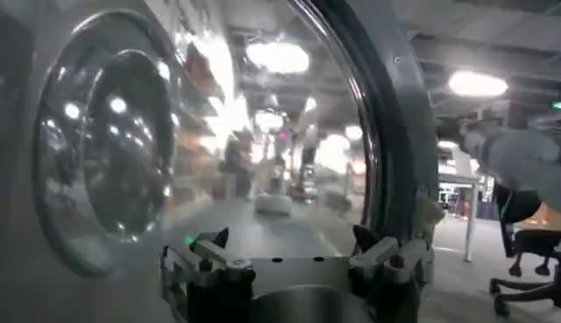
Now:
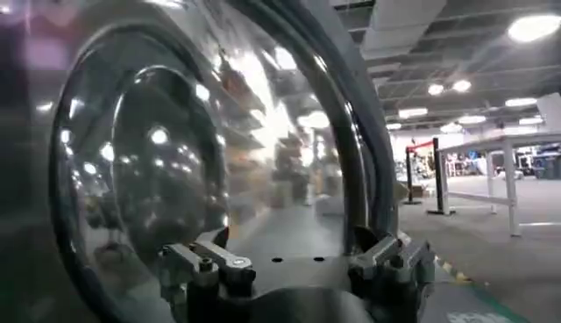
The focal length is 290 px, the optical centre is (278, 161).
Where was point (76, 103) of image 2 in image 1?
[64, 71]
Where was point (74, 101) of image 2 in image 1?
[63, 69]
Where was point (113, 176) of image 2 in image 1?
[80, 134]
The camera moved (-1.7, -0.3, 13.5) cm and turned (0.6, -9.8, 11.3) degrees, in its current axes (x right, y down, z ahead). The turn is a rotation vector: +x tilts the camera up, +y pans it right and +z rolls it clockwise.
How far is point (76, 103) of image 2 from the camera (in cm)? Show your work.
Match in image 1: (64, 71)
Lens distortion: small
Corrected for the turn = (64, 71) rotated by (-0.6, 9.8, -11.3) degrees = (122, 118)
Parallax in x = 122 - 76 = 46 px
Pixels from centre = 122 - 278 = -156 px
Depth = (focal length * move right - pixels from centre * move ahead) / parallax = (290 * (-1.7) - (-156) * 13.5) / 46 = (-493 - (-2106)) / 46 = 1613 / 46 = 35.1 cm
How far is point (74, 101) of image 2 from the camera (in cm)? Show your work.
Match in image 1: (63, 69)
Lens distortion: small
Corrected for the turn = (63, 69) rotated by (-0.6, 9.8, -11.3) degrees = (120, 116)
Parallax in x = 120 - 74 = 46 px
Pixels from centre = 120 - 278 = -158 px
Depth = (focal length * move right - pixels from centre * move ahead) / parallax = (290 * (-1.7) - (-158) * 13.5) / 46 = (-493 - (-2133)) / 46 = 1640 / 46 = 35.7 cm
